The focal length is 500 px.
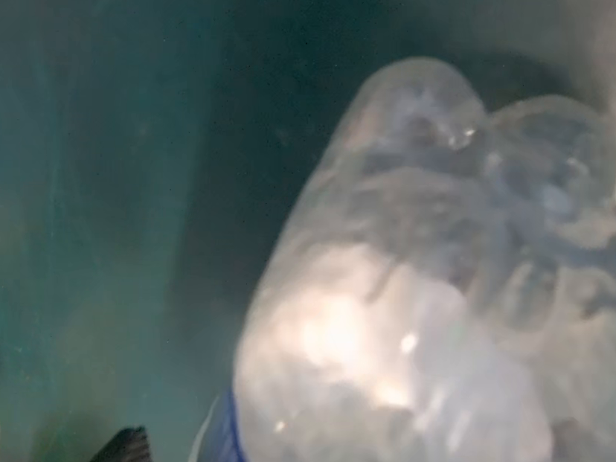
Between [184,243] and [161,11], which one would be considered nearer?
[161,11]

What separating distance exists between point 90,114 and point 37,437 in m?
0.14

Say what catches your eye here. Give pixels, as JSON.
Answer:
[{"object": "clear blue-labelled bottle", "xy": [464, 335]}]

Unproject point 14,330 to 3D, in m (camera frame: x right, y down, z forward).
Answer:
(-0.084, 0.025, 0.153)

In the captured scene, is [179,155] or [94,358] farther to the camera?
[94,358]

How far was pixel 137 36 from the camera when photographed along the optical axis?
0.09 metres

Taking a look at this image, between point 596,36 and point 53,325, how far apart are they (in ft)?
0.48

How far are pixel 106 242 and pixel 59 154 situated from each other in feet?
0.07

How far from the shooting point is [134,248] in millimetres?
121

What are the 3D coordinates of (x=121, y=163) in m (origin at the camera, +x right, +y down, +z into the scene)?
(-0.039, -0.014, 0.106)

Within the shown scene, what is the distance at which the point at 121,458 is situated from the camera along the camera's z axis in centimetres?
9.1

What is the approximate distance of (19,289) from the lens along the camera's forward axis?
0.14 meters

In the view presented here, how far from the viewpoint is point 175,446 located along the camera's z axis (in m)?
0.17

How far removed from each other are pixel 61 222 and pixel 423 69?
0.09 m

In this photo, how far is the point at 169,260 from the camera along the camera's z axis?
0.12 metres

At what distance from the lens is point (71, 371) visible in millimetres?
159

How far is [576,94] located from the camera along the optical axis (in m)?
0.08

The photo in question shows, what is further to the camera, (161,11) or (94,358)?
(94,358)
